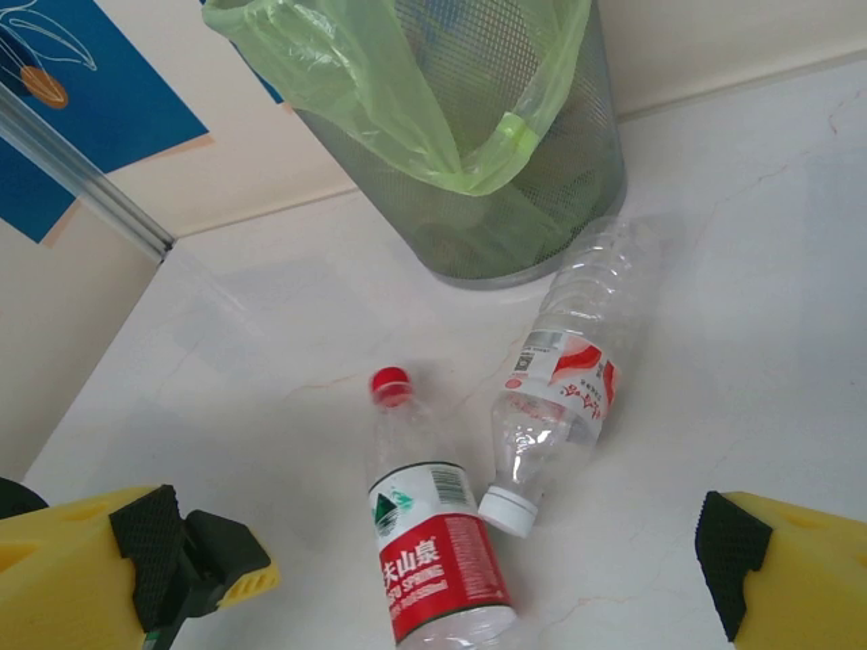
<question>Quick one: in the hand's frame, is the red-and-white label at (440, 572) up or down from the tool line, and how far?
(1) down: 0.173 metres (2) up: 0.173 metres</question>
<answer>1</answer>
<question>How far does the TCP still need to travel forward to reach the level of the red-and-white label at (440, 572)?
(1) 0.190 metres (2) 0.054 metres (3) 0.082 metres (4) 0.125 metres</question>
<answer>4</answer>
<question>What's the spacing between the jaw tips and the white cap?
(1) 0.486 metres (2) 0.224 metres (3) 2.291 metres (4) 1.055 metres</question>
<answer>2</answer>
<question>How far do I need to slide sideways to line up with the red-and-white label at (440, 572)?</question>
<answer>Right: 0.003 metres</answer>
